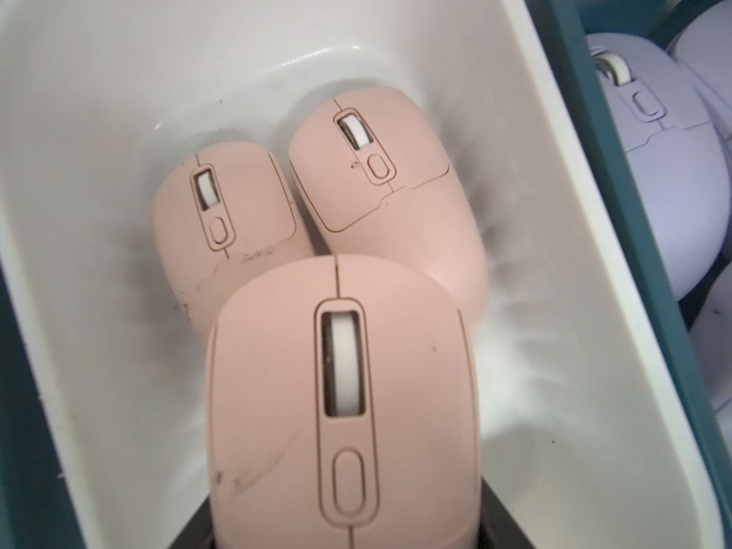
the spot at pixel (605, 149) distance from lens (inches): 3.7
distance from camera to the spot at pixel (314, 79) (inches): 6.0
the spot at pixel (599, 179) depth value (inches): 3.8
